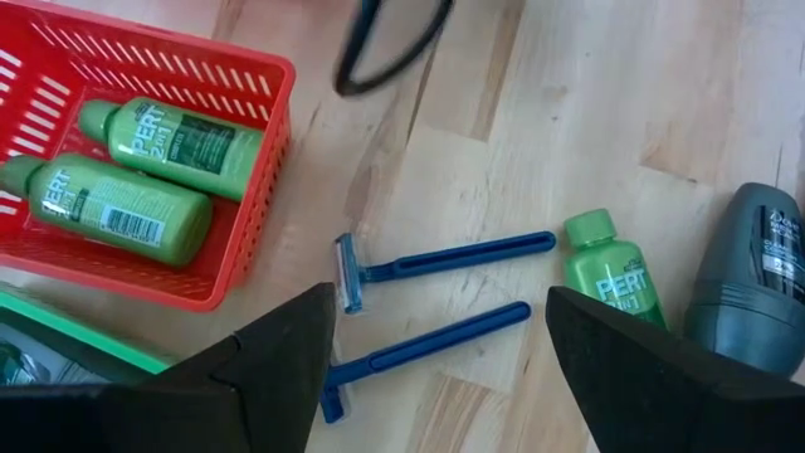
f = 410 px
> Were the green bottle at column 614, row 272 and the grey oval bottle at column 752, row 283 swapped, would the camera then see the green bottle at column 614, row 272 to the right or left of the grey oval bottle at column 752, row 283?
right
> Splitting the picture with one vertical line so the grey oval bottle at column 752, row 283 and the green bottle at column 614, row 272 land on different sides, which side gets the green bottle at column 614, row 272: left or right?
left
